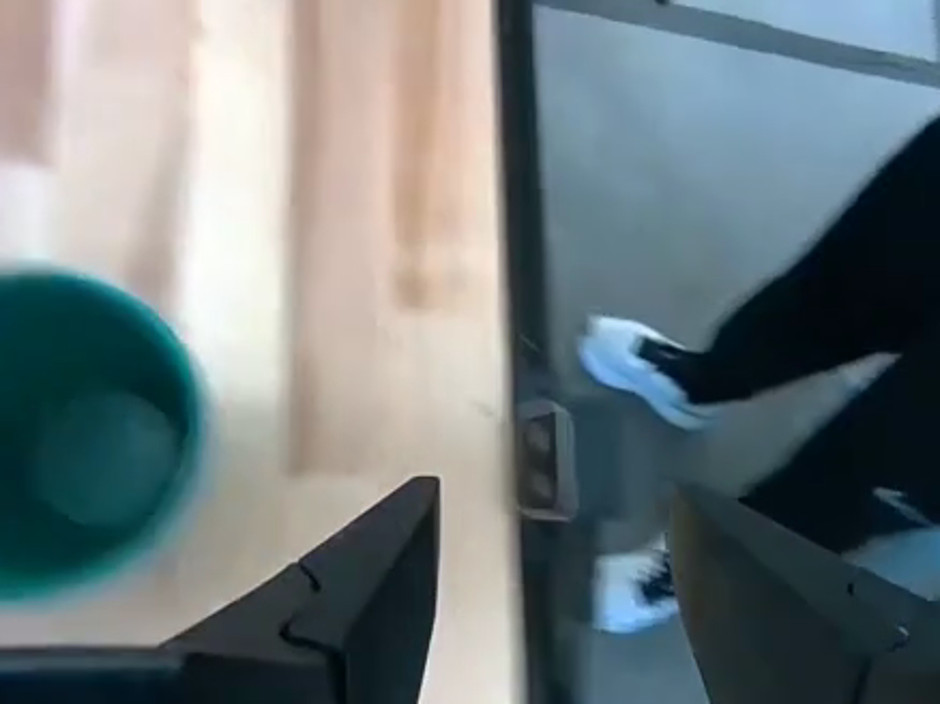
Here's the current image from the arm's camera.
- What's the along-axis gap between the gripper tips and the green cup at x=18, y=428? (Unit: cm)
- 11.0 cm
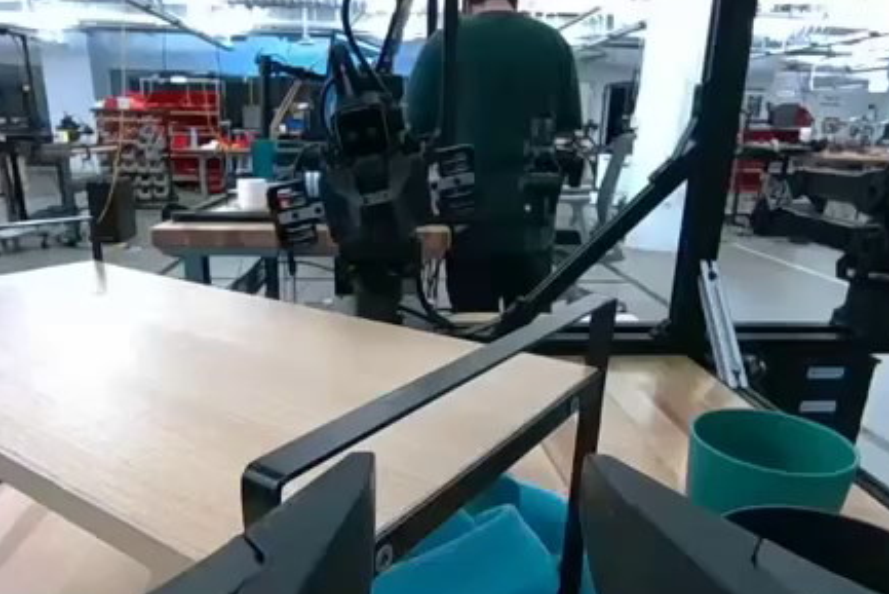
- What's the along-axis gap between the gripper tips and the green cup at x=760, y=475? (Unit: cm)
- 17.5 cm
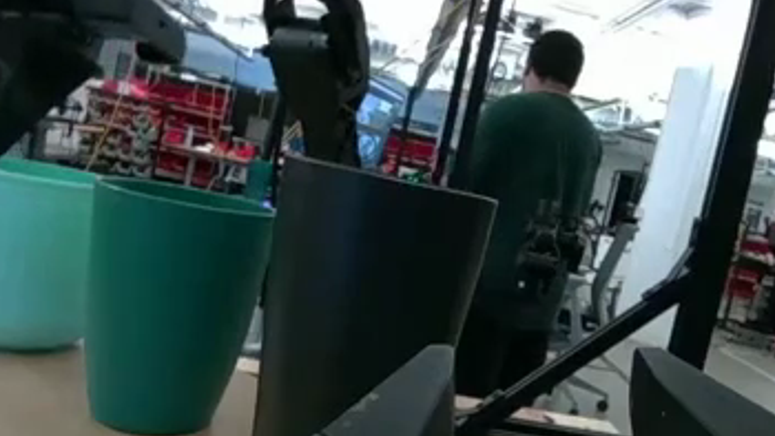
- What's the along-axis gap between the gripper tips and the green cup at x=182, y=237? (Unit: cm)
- 17.9 cm
